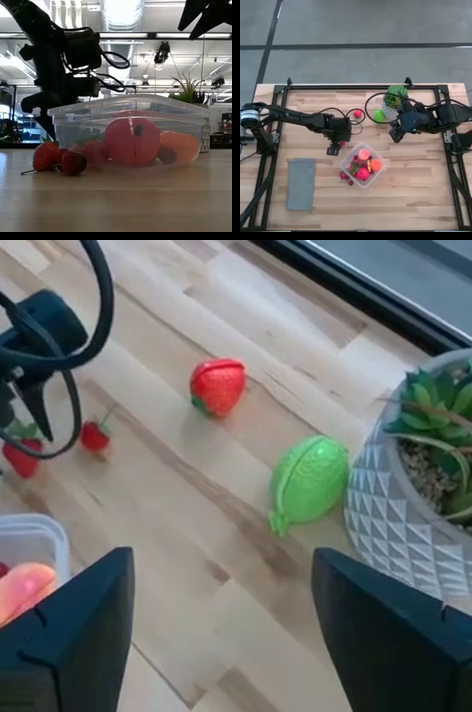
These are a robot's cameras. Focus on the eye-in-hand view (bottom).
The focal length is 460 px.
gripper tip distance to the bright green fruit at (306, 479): 25 cm
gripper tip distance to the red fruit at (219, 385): 29 cm
